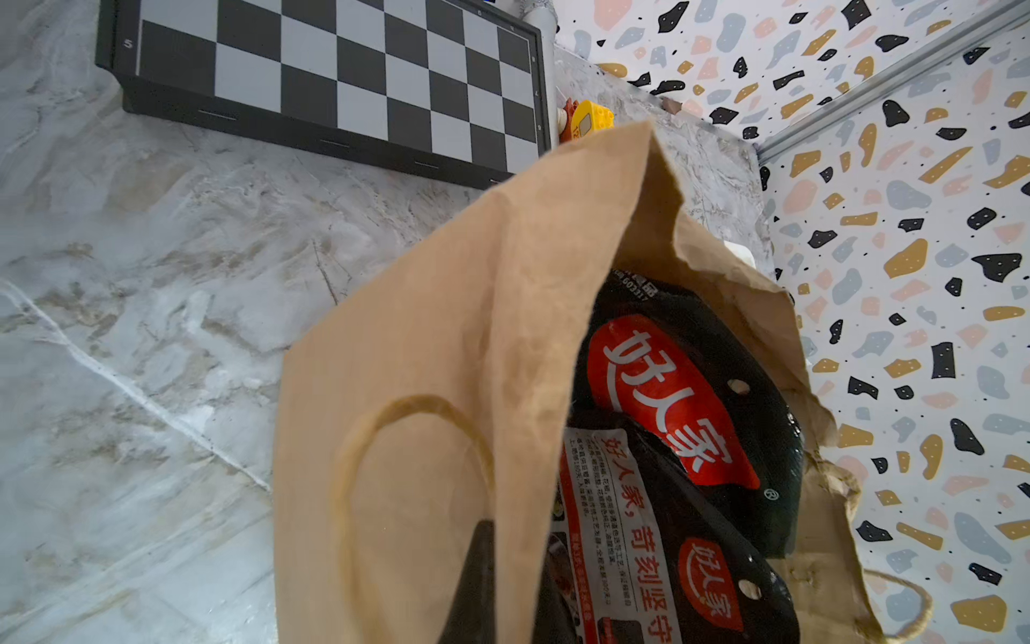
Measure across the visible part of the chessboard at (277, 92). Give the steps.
Physical span ≈ 35.0 cm
Edge pixels: (126, 92), (544, 92)
Apparent span = 544 - 126 = 418 px
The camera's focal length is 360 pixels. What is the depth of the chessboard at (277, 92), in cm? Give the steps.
Depth = focal length * physical span / apparent span = 360 * 35.0 / 418 = 30.1 cm
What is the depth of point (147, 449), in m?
0.240
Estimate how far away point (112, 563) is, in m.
0.225
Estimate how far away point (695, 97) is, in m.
0.623
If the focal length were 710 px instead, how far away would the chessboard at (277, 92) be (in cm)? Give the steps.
Depth = focal length * physical span / apparent span = 710 * 35.0 / 418 = 59.4 cm
